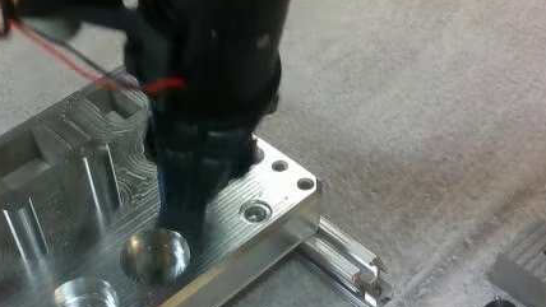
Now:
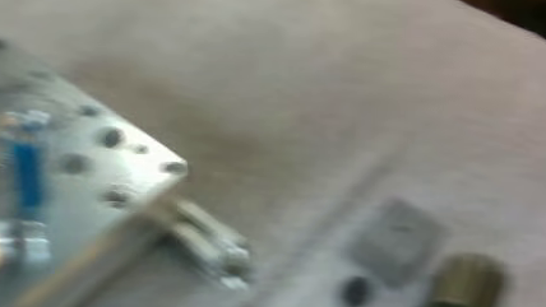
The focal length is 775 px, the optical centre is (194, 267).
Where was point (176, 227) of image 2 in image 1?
[310, 242]
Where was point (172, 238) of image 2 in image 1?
[307, 253]
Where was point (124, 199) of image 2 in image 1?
[261, 213]
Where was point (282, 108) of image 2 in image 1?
[419, 129]
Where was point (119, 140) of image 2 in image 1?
[257, 158]
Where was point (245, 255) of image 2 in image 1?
[378, 273]
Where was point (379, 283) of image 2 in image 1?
out of view
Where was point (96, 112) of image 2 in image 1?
hidden
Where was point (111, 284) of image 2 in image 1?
[247, 296]
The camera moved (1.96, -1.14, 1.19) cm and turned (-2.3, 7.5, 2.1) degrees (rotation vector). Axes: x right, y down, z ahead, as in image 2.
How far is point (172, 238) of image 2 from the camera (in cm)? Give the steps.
Match in image 1: (307, 253)
Lens distortion: small
With the camera's turn undone = (307, 253) rotated by (2.3, -7.5, -2.1) degrees = (204, 220)
Parallax in x = 204 − 172 = 32 px
Pixels from centre = 204 − 194 = 10 px
Depth = (focal length × move right − pixels from centre × move ahead) ÷ parallax = (775 × 1.96 − 10 × 1.19) ÷ 32 = (1519 − 11.9) ÷ 32 = 1507.1 ÷ 32 = 47.1 cm
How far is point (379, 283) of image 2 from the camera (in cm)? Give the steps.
Match in image 1: out of view, so can't triangulate
Depth ≈ 46.4 cm
